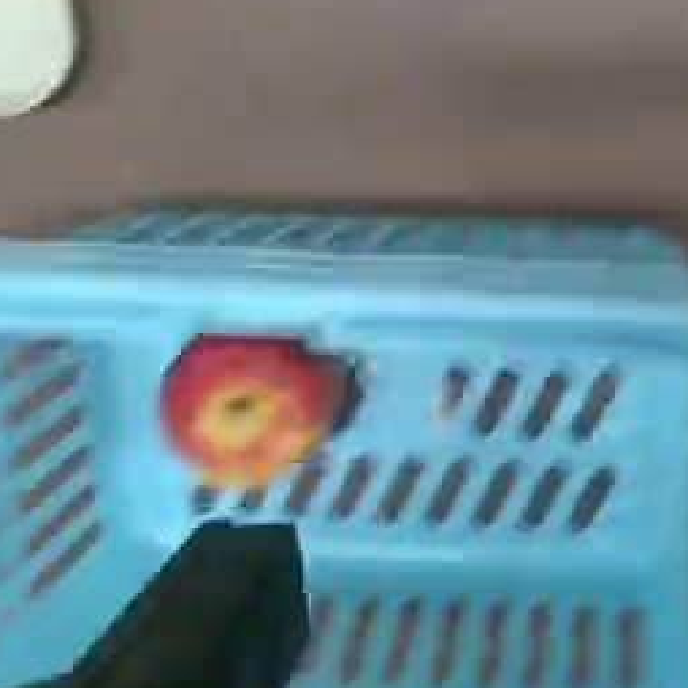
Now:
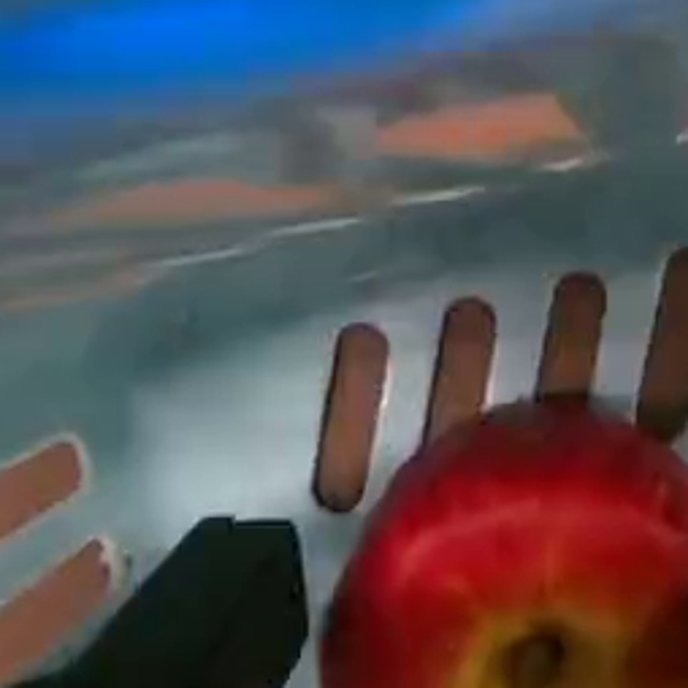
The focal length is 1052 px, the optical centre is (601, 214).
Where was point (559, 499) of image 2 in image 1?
[255, 355]
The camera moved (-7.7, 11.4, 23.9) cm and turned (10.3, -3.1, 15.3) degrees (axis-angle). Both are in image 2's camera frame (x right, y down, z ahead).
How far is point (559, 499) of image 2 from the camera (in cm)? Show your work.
In image 1: (255, 355)
Lens distortion: small
With the camera's turn undone = (255, 355) rotated by (-10.3, 3.1, -15.3) degrees = (378, 632)
Disparity in x = 378 - 559 = -181 px
Pixels from centre = 378 - 601 = -223 px
Depth = (focal length * move right - pixels from centre * move ahead) / disparity = (1052 * (-7.7) - (-223) * 23.9) / (-181) = (-8100.4 - (-5329.7)) / (-181) = -2770.7 / (-181) = 15.3 cm
